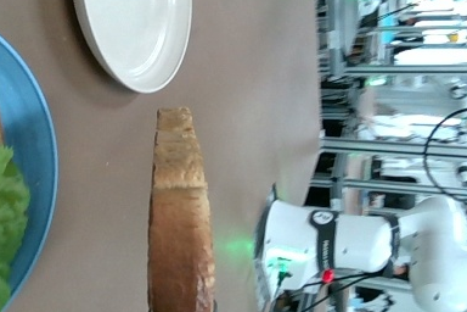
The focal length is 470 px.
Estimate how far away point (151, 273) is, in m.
0.130
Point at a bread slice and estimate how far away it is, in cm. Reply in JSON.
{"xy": [181, 267], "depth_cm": 12.8}
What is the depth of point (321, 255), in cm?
97.0
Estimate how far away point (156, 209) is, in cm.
13.8
